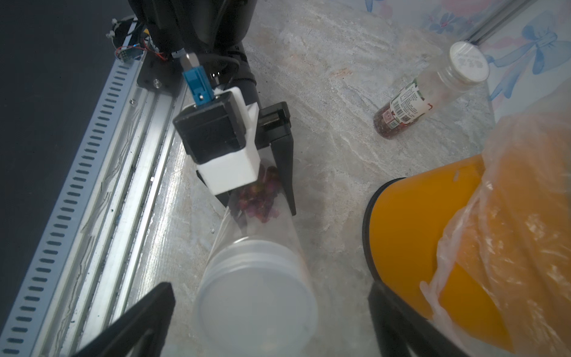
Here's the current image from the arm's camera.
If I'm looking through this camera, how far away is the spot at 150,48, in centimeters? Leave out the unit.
34
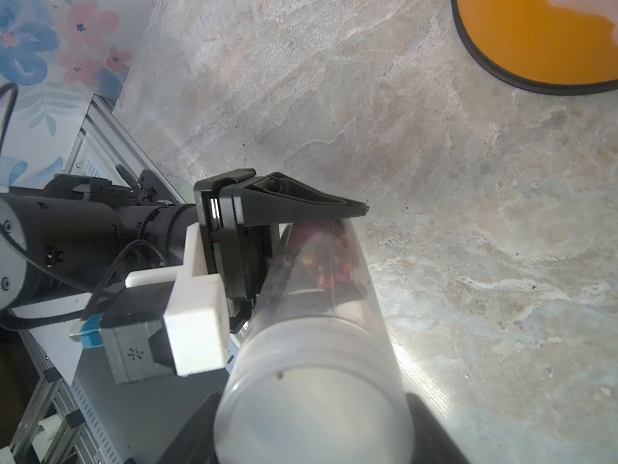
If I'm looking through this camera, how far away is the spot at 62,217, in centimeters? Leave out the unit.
19
